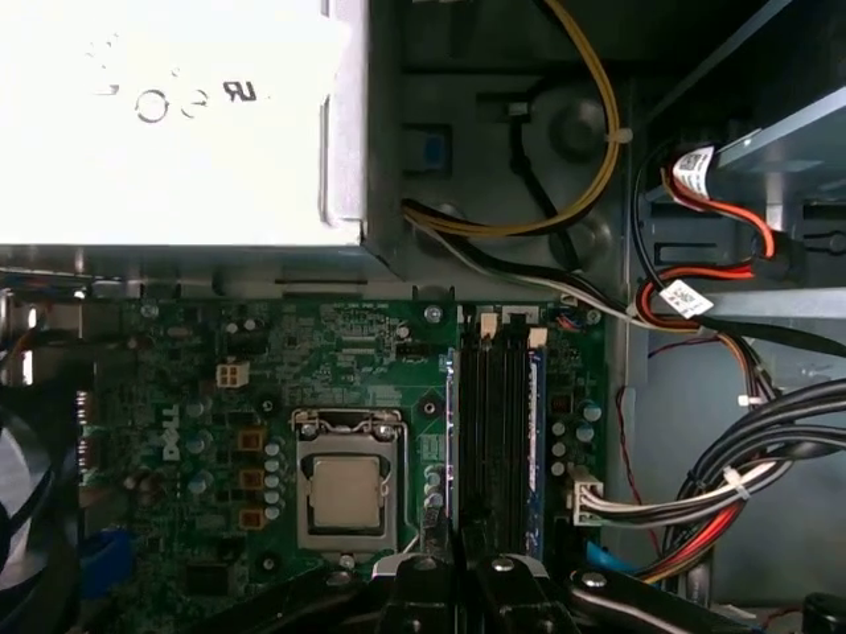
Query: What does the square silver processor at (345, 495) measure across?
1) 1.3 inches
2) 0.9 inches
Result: 1) 1.3 inches
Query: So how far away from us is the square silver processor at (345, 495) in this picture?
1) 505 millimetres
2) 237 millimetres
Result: 2) 237 millimetres
